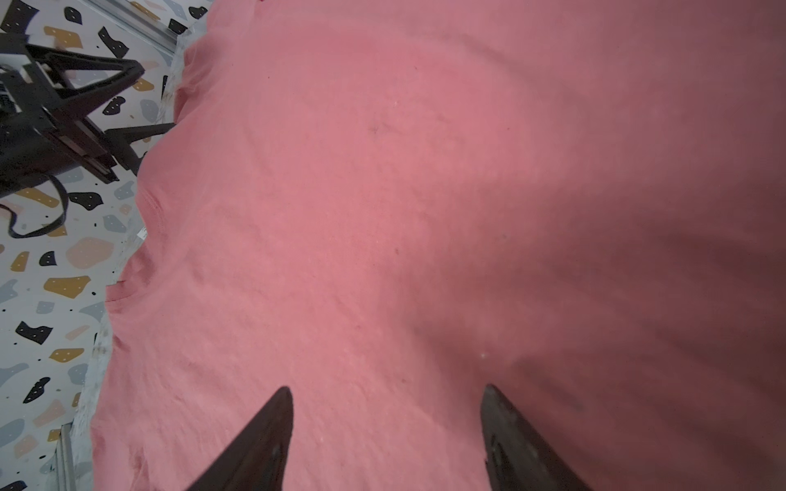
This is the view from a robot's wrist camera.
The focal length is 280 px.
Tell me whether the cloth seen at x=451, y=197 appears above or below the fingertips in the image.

above

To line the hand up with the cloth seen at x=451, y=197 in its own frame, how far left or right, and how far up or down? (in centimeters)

3.1 centimeters to the right, 4.8 centimeters up

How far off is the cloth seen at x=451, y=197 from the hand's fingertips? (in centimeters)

8.3 centimeters

